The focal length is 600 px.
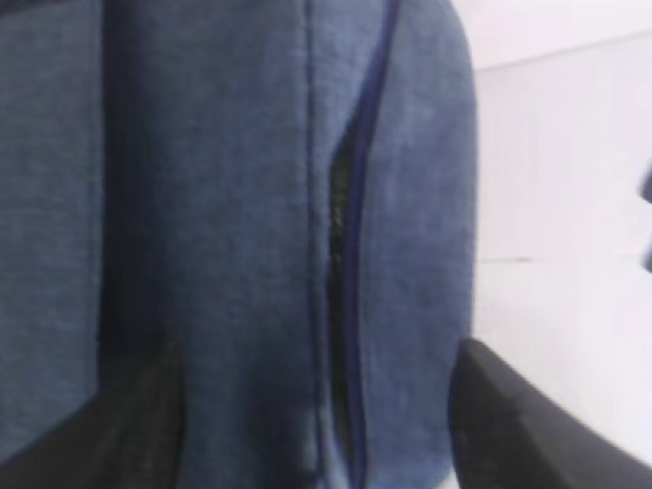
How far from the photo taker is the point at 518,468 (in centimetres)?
8.9

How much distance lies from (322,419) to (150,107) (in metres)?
0.062

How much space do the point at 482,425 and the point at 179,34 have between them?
0.085 m

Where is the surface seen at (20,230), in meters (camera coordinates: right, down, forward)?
(-0.054, -0.002, 0.104)

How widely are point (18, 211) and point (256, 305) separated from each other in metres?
0.045

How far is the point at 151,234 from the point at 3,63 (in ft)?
0.128

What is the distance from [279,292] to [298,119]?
0.096 feet

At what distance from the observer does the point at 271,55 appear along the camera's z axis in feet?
0.328

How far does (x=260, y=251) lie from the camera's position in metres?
0.101

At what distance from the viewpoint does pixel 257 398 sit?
0.340ft

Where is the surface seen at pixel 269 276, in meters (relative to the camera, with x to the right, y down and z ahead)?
(-0.010, 0.005, 0.101)

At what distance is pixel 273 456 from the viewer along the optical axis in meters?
0.105

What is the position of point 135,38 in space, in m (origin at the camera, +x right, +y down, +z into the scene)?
(-0.034, -0.036, 0.104)

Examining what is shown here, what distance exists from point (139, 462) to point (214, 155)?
0.051 m

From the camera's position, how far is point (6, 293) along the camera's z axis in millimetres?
105

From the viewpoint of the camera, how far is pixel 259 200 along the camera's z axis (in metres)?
0.101

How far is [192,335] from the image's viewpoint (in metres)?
0.106

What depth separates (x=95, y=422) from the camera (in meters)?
0.086
